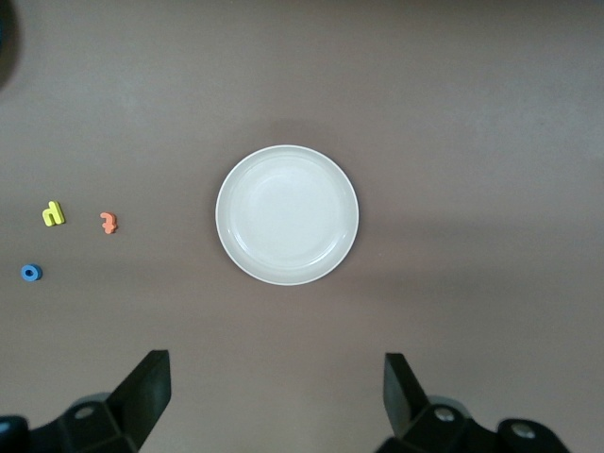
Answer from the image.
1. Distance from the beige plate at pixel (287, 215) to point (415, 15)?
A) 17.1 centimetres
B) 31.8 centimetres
B) 31.8 centimetres
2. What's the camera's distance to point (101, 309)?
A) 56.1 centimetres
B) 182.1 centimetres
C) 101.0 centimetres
A) 56.1 centimetres
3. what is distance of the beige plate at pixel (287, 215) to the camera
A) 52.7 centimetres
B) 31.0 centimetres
A) 52.7 centimetres
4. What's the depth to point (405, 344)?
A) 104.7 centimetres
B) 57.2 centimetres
B) 57.2 centimetres
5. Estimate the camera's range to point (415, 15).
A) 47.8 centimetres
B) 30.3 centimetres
A) 47.8 centimetres
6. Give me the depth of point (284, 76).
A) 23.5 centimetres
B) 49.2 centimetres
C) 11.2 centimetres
B) 49.2 centimetres
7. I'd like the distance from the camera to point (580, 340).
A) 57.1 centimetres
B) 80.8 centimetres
A) 57.1 centimetres
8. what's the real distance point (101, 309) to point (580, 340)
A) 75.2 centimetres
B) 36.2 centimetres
A) 75.2 centimetres
